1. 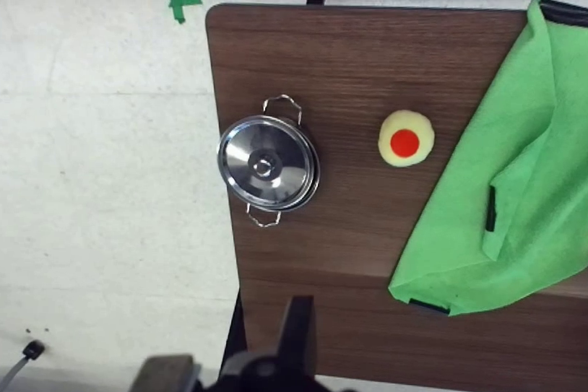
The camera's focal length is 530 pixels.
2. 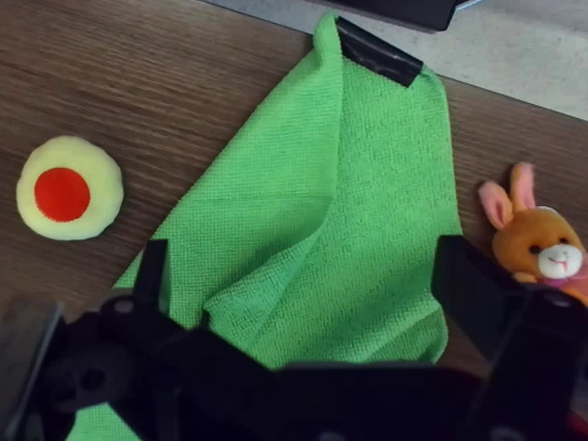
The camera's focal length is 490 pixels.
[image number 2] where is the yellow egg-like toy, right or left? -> left
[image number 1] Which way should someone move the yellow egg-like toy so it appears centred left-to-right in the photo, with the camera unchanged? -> left
